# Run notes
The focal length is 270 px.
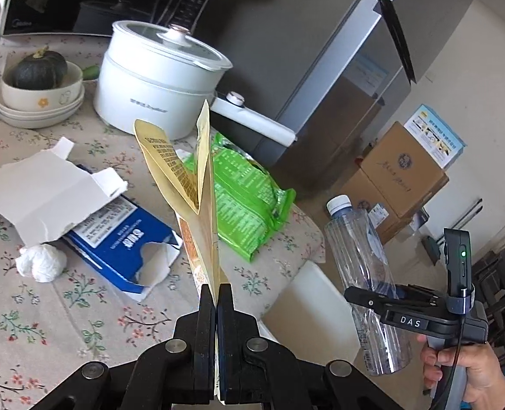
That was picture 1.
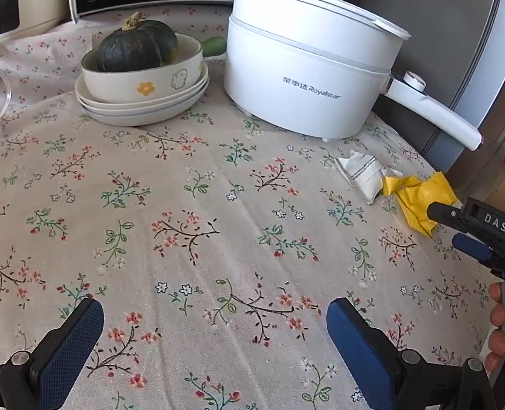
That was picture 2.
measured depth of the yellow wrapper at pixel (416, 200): 0.265 metres
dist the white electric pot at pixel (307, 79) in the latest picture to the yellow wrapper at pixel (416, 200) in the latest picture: 0.178 metres
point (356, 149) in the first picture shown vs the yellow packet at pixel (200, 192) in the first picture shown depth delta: 1.107 metres
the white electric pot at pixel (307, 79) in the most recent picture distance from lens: 0.249 metres
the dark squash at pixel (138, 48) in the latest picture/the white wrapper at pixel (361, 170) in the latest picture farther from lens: the white wrapper
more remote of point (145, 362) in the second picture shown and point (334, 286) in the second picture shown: point (334, 286) in the second picture shown
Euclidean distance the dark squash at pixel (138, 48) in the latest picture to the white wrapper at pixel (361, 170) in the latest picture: 0.269 metres
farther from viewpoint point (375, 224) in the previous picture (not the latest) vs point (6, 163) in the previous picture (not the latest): point (375, 224) in the previous picture (not the latest)
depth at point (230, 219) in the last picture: 0.219 metres
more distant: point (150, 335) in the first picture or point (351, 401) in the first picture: point (150, 335) in the first picture
